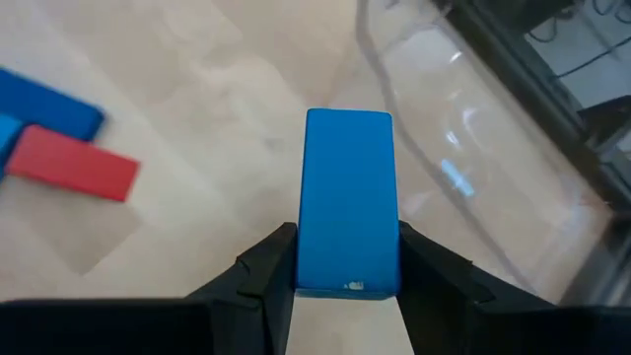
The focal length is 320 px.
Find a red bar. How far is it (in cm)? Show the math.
Position in the image: (55, 159)
Opposite edges: (65, 186), (81, 141)
Apparent size = √((81 - 65)² + (186 - 141)²) = 48 px
Real size ≈ 2.8 cm
Depth = focal length × real size / apparent size = 320 × 2.8 / 48 = 18.7 cm
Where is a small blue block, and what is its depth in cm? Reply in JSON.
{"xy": [12, 126], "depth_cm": 18.6}
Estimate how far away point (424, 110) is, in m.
0.27
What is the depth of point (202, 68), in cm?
23.2
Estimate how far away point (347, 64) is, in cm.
26.1
